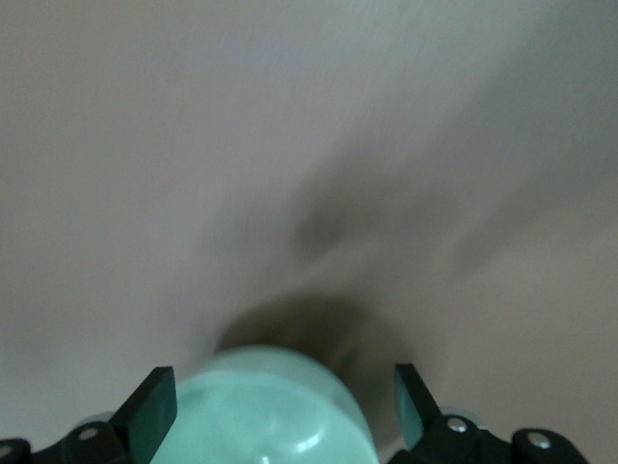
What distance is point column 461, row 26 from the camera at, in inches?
6.8 inches.

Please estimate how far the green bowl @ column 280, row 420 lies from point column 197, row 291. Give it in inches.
3.9 inches.

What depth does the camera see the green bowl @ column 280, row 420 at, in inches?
9.4 inches.

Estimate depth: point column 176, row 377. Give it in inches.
10.1 inches.

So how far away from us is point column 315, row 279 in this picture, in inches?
8.8 inches.

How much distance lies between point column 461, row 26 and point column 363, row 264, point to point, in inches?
5.1 inches.

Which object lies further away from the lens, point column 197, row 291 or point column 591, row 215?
Point column 197, row 291.

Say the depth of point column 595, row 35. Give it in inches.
6.6 inches.

